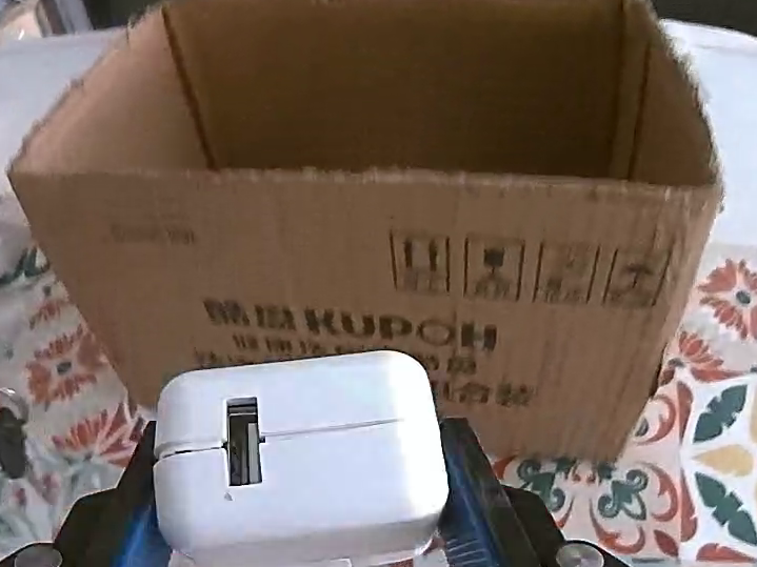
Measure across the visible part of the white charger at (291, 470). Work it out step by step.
Real span: about 4.2 cm
Edges: (155, 484), (442, 455)
Span in pixels = sqrt((442 - 155)^2 + (484 - 455)^2) = 288 px
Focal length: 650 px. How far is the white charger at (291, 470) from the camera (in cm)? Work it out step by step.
Depth = focal length * real span / span in pixels = 650 * 4.2 / 288 = 9.5 cm
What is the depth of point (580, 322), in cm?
19.0
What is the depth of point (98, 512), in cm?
8.9
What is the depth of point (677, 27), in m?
0.495
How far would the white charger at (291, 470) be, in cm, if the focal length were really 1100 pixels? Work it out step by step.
Depth = focal length * real span / span in pixels = 1100 * 4.2 / 288 = 16.0 cm
